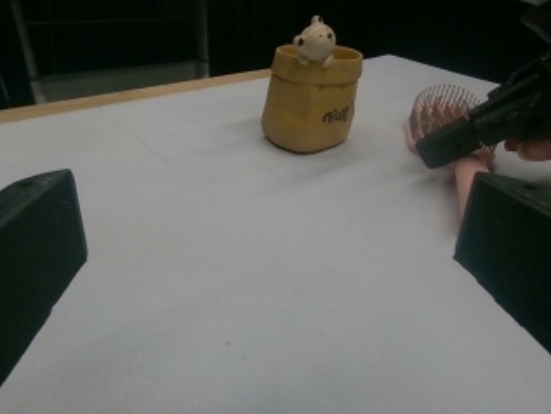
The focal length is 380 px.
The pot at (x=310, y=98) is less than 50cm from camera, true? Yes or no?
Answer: yes
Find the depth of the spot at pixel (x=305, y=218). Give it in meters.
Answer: Approximately 0.253m.
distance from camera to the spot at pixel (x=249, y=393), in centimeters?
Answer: I'd estimate 14.9cm.
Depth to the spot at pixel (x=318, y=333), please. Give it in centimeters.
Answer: 17.7cm or so.
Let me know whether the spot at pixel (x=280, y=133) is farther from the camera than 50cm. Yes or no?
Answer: no
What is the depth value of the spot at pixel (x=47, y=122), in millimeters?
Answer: The depth is 351mm.
